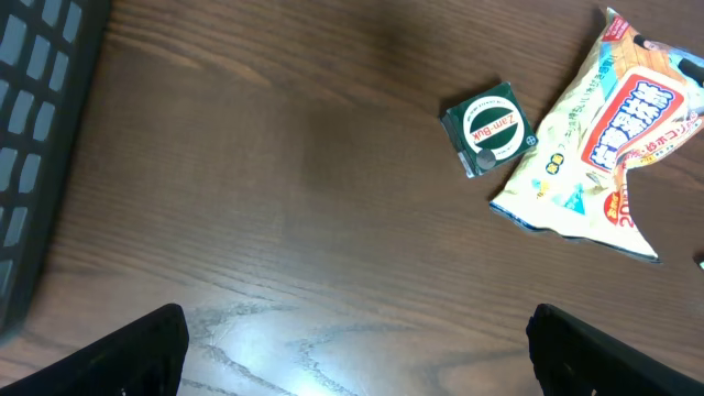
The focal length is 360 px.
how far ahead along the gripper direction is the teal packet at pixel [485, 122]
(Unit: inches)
9.2 inches
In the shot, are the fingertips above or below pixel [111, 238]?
below
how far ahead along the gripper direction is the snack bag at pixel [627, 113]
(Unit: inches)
8.4 inches
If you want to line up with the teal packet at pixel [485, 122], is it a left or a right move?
right
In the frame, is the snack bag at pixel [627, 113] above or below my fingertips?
above
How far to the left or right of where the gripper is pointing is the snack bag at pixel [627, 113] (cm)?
right 21.9 centimeters
